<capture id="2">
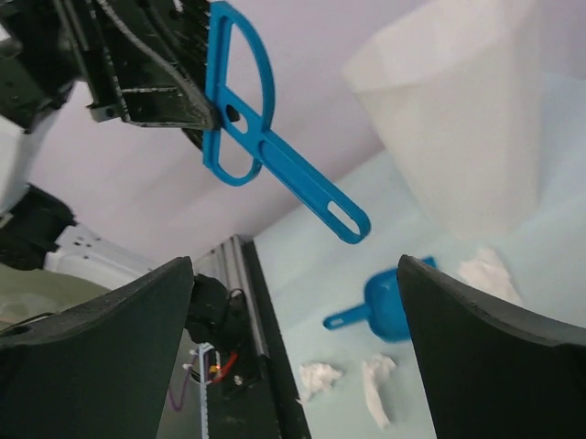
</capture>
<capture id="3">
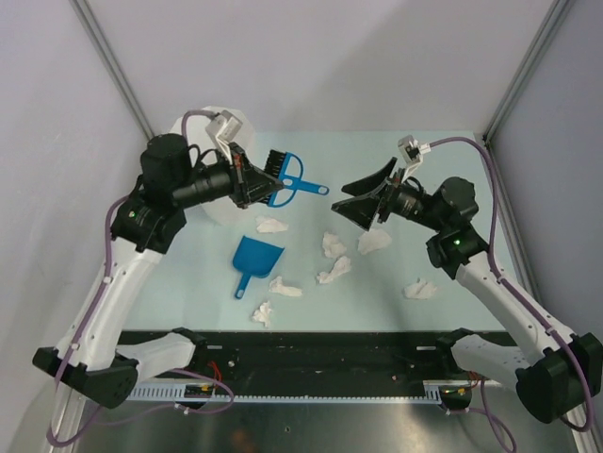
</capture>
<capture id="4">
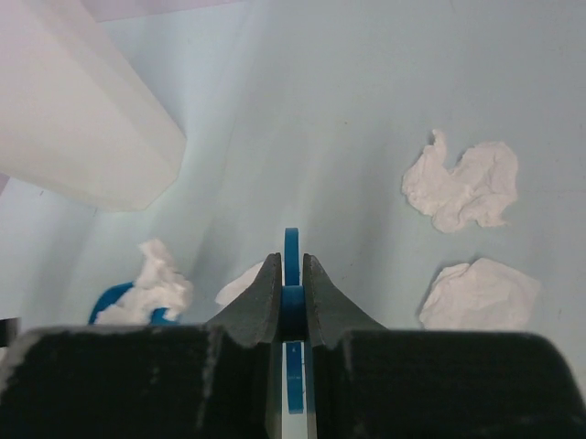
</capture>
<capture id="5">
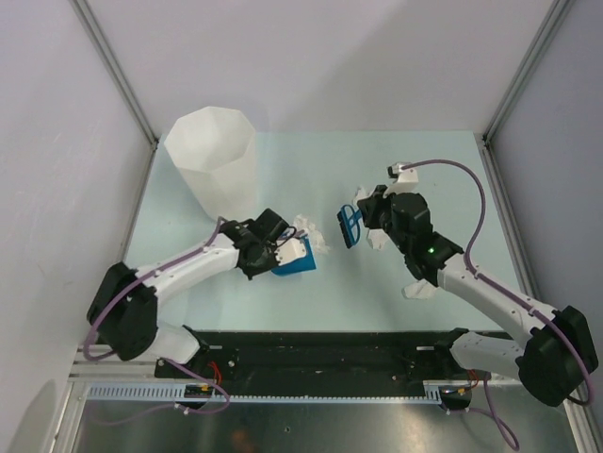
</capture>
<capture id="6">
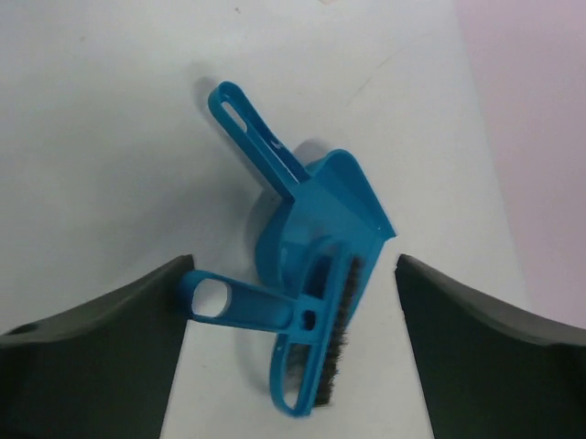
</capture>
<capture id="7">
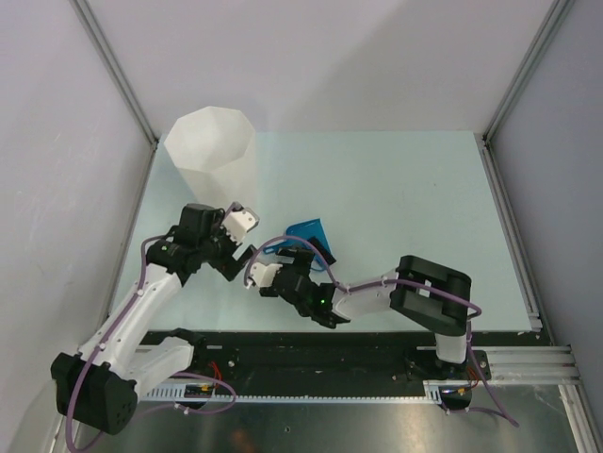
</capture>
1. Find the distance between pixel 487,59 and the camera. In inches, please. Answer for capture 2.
13.2 inches
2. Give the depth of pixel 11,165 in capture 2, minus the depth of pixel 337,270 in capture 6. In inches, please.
5.4 inches
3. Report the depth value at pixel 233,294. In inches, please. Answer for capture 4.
15.2 inches
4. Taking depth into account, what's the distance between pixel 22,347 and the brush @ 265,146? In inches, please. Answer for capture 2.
6.1 inches
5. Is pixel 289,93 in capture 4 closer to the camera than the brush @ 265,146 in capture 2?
no
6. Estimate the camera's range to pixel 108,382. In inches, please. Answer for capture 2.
3.3 inches
